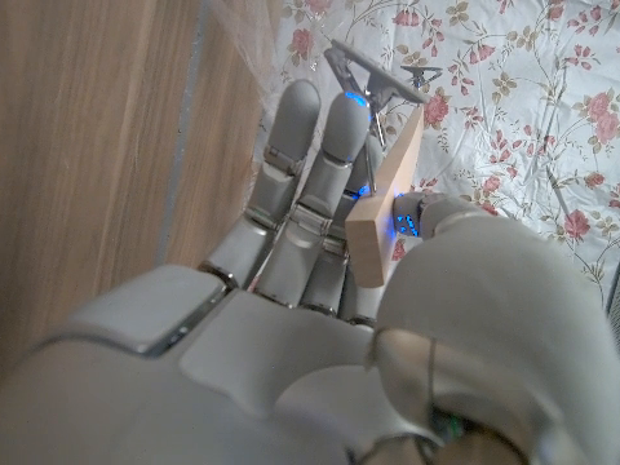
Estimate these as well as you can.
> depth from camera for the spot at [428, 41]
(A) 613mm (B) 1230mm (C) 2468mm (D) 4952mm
A
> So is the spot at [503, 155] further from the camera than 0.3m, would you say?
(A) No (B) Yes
B
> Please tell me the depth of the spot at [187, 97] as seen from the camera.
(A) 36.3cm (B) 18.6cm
A
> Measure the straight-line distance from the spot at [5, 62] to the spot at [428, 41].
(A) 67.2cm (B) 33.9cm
A
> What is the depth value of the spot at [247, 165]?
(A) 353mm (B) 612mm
B
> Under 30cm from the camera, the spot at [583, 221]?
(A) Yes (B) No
B
